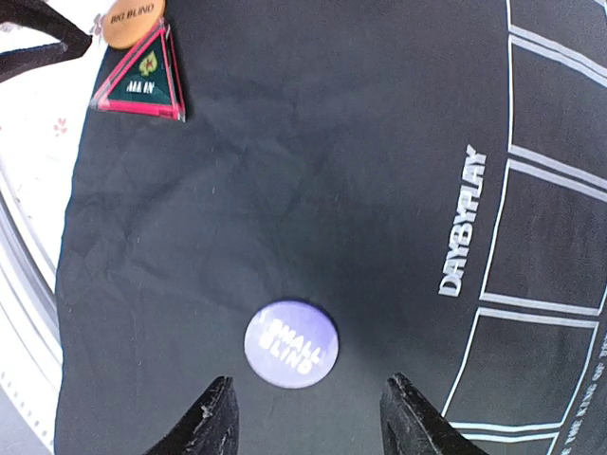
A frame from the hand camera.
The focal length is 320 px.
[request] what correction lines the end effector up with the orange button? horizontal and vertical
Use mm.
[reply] left by 113 mm and up by 140 mm
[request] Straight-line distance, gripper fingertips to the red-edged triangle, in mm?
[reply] around 172 mm
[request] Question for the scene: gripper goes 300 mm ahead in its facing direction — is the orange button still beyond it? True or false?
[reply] false
